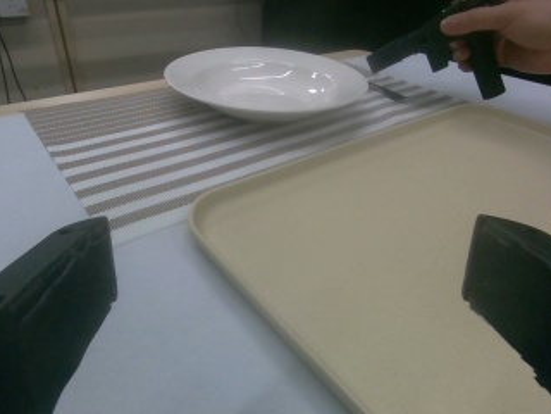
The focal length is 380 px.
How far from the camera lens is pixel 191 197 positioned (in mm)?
264

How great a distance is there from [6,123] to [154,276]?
257 mm

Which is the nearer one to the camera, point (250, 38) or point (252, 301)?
point (252, 301)

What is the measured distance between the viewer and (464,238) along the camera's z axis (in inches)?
9.83

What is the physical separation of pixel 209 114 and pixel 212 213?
0.172 m

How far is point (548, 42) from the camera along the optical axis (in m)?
0.366

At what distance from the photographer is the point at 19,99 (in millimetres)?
1237

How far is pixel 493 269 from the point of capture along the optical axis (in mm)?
84

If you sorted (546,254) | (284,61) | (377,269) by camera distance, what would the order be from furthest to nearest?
(284,61) > (377,269) > (546,254)

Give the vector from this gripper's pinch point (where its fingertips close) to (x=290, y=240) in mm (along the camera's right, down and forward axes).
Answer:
(7, 13, 118)

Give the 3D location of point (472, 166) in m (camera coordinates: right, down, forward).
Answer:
(0.169, -0.035, 0.332)

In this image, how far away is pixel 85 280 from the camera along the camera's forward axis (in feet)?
0.248

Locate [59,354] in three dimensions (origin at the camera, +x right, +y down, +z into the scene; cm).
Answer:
(-4.0, 2.7, 6.7)

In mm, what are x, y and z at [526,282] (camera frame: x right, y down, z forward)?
(48, 15, 76)

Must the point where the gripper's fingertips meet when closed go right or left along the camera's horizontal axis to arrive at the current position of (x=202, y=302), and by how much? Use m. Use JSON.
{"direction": "left", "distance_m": 0.040}

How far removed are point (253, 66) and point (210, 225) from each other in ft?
0.952

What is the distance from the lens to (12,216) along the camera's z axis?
23.1 centimetres

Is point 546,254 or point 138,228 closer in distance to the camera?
point 546,254

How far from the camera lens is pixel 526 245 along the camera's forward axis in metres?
0.076

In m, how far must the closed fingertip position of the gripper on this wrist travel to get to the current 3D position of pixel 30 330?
0.071

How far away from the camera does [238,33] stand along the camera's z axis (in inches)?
67.55

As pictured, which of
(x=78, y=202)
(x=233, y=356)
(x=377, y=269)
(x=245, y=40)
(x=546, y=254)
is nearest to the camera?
(x=546, y=254)

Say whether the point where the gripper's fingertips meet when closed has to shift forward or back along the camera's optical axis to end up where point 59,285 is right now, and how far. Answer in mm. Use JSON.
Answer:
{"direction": "back", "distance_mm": 48}

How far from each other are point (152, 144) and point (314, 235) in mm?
174

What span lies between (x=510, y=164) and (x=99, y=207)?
340mm

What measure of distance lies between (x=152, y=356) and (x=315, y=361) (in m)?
0.073
